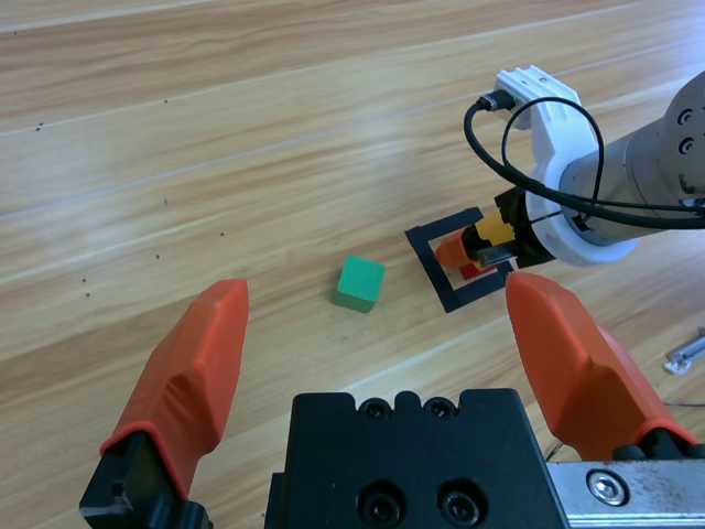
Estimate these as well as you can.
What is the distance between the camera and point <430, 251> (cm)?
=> ~48.9cm
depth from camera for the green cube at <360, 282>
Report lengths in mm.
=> ~418mm
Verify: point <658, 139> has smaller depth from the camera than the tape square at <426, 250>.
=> yes
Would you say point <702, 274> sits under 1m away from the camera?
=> yes
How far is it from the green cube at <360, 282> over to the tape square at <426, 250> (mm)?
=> ~109mm
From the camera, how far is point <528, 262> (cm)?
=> ~37.1cm
